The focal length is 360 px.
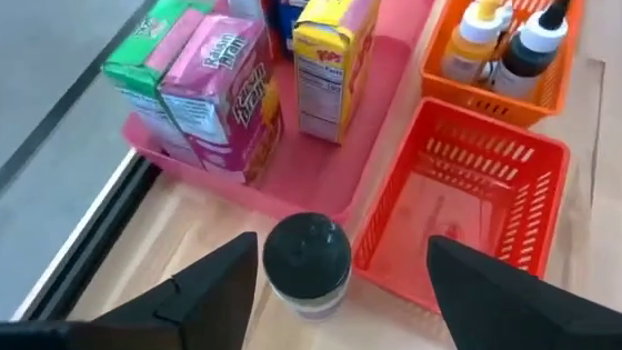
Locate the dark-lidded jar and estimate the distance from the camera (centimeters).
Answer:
(307, 263), 17.7 centimeters

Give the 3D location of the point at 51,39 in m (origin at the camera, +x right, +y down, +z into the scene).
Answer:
(-1.151, -0.600, 1.597)

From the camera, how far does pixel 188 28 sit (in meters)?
0.239

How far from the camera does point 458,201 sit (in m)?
0.304

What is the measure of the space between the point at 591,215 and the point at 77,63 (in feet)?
5.924

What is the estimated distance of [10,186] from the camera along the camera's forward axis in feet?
4.189

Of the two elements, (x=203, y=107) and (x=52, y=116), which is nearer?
(x=203, y=107)

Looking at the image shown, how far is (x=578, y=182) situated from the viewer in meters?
0.307

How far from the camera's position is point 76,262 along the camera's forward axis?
11.08 inches

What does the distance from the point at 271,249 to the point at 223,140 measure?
0.094m

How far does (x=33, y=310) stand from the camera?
0.878 ft

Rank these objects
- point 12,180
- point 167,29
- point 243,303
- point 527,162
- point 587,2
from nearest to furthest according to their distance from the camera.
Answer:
point 243,303, point 167,29, point 527,162, point 587,2, point 12,180

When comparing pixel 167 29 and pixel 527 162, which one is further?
pixel 527 162

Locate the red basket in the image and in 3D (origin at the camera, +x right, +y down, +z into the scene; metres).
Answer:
[458, 209], at (0.123, 0.029, 0.300)

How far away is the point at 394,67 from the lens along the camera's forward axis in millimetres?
376

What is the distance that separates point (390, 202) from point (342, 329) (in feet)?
0.343

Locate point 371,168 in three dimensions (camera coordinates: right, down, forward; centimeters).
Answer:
(5.4, -0.6, 32.3)

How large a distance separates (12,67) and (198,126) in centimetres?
182.3

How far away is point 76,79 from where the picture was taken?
1485 millimetres
